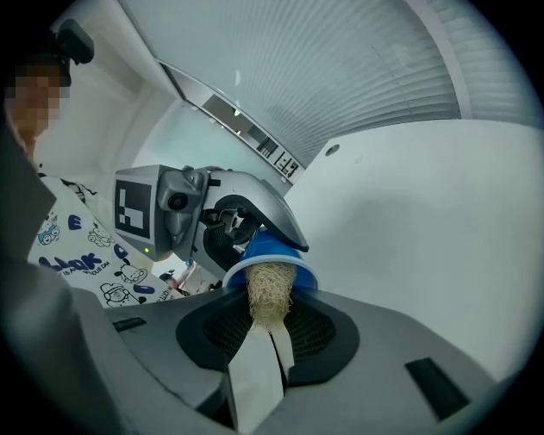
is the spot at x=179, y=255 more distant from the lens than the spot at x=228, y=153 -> No
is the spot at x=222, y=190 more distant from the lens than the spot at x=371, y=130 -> No
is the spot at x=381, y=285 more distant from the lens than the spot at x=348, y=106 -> No
